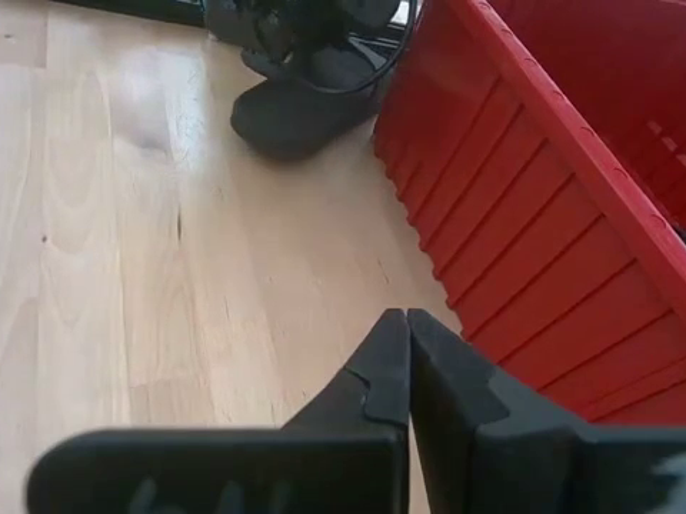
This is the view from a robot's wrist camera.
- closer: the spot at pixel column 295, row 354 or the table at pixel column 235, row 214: the spot at pixel column 295, row 354
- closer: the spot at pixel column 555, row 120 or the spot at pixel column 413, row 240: the spot at pixel column 555, row 120
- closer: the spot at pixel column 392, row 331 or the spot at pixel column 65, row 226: the spot at pixel column 392, row 331
